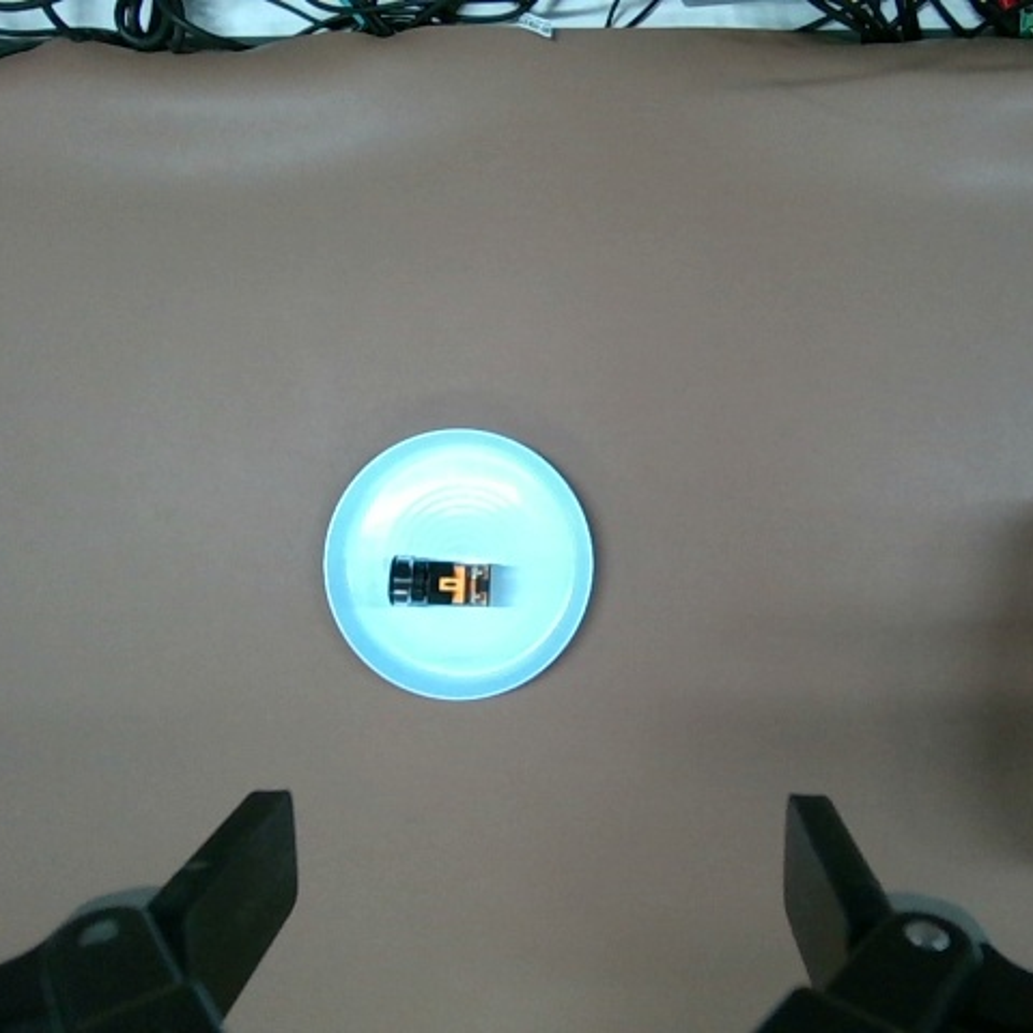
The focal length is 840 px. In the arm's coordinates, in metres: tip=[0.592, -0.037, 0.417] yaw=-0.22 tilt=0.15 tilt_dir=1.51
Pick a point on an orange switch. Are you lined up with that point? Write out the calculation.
Orange switch: at (444, 582)
Spot straight below the gripper: (594, 648)
Error right in the image ≈ -0.097 m
Error up in the image ≈ 0.049 m
Image right, in the arm's axes = (cos(yaw), sin(yaw)) = (cos(-0.22), sin(-0.22)) = (0.976, -0.218)
Image up, in the arm's axes = (-sin(yaw), cos(yaw)) = (0.218, 0.976)
Move = error right × image right + error up × image up = -0.097 × (0.976, -0.218) + 0.049 × (0.218, 0.976) = (-0.084, 0.069) m
Goal = tip + move = (0.592, -0.037) + (-0.084, 0.069) = (0.508, 0.032) m
Length of the move = √((-0.084)² + 0.069²) = 0.109 m
Lined up (within 0.02 m)? 0.109 ≥ 0.02, so no
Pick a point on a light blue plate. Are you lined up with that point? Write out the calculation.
Light blue plate: at (461, 491)
Spot straight below the gripper: (594, 648)
Error right in the image ≈ -0.091 m
Error up in the image ≈ 0.112 m
Image right, in the arm's axes = (cos(yaw), sin(yaw)) = (cos(-0.22), sin(-0.22)) = (0.976, -0.218)
Image up, in the arm's axes = (-sin(yaw), cos(yaw)) = (0.218, 0.976)
Move = error right × image right + error up × image up = -0.091 × (0.976, -0.218) + 0.112 × (0.218, 0.976) = (-0.064, 0.129) m
Goal = tip + move = (0.592, -0.037) + (-0.064, 0.129) = (0.528, 0.092) m
Length of the move = √((-0.064)² + 0.129²) = 0.144 m
Lined up (within 0.02 m)? 0.144 ≥ 0.02, so no
